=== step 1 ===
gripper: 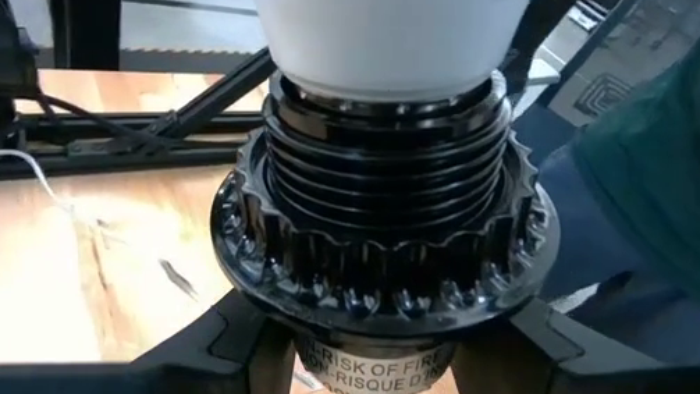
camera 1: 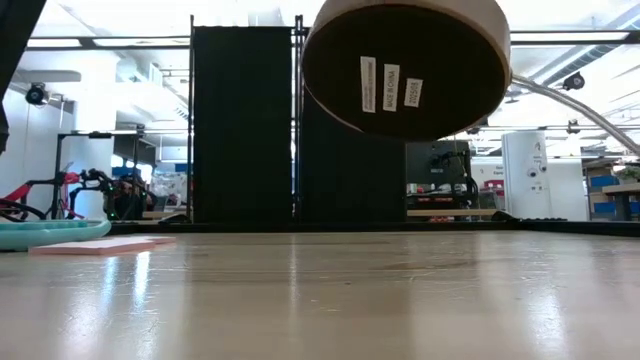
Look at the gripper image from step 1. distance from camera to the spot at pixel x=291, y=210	70 millimeters
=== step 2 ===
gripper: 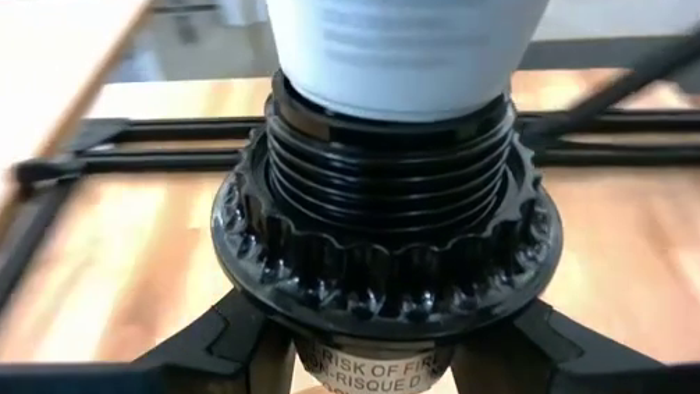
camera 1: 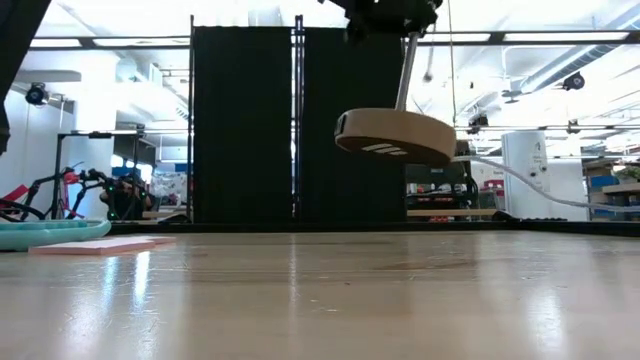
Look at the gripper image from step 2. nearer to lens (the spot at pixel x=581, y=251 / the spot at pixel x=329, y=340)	the spot at pixel x=329, y=340
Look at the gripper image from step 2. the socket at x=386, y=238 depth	65 millimeters
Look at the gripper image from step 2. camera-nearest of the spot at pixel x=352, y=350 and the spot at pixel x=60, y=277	the spot at pixel x=352, y=350
